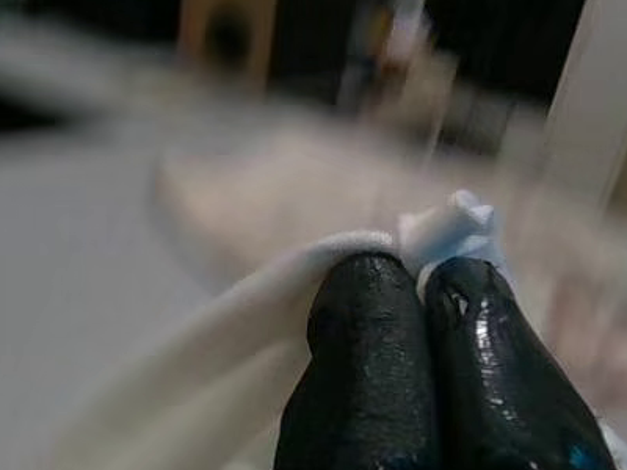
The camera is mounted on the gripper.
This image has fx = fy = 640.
Tell me which of the surface at (239, 246) and the surface at (303, 307) sits nearer to the lens. Answer: The surface at (303, 307) is in front.
I need to know if the white cloth located at (215, 370) is closer than 20 centimetres to the camera. Answer yes or no. Answer: Yes
Order the surface at (514, 336) and the surface at (623, 329) by distance to the camera: which is closest? Answer: The surface at (514, 336) is closer.
Please estimate how far the surface at (514, 336) lies from the white cloth located at (215, 370). Answer: ~6.0 centimetres
Compared with the surface at (613, 328), is the surface at (314, 367) closer to the camera? Answer yes or no. Answer: Yes
Looking at this photo, what's the depth of the surface at (373, 259)? Answer: Roughly 8.7 centimetres from the viewpoint.
Judging from the image, how far is the surface at (303, 307) from the surface at (314, 367)? Answer: 3.0 centimetres or so.
